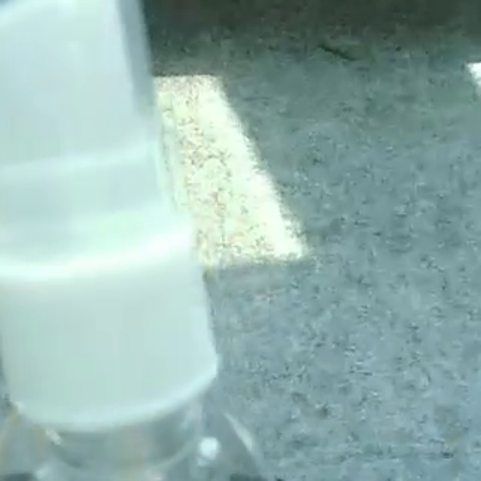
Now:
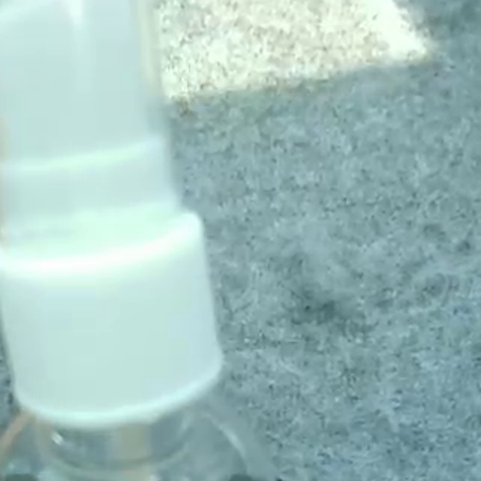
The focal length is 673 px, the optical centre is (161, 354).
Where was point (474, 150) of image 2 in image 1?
[335, 335]
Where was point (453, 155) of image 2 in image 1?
[319, 338]
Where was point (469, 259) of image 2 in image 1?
[326, 422]
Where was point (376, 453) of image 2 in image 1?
out of view
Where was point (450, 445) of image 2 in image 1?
out of view
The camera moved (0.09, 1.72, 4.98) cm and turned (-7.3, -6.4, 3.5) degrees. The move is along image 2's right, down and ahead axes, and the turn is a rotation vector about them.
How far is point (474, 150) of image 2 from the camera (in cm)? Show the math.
Same point in image 1: (335, 335)
Lens distortion: small
With the camera's turn undone = (335, 335) rotated by (7.3, 6.4, -3.5) degrees = (417, 233)
Parallax in y = 233 - 150 = 83 px
Pixels from centre = 233 - 354 = -121 px
Depth = (focal length * move down - pixels from centre * move ahead) / parallax = (673 * 1.72 - (-121) * 4.98) / 83 = (1157.56 - (-602.58)) / 83 = 1760.14 / 83 = 21.2 cm
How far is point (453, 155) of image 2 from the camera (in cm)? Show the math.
Same point in image 1: (319, 338)
Lens distortion: small
With the camera's turn undone = (319, 338) rotated by (7.3, 6.4, -3.5) degrees = (399, 237)
Parallax in y = 237 - 155 = 82 px
Pixels from centre = 237 - 354 = -117 px
Depth = (focal length * move down - pixels from centre * move ahead) / parallax = (673 * 1.72 - (-117) * 4.98) / 82 = (1157.56 - (-582.66)) / 82 = 1740.22 / 82 = 21.2 cm
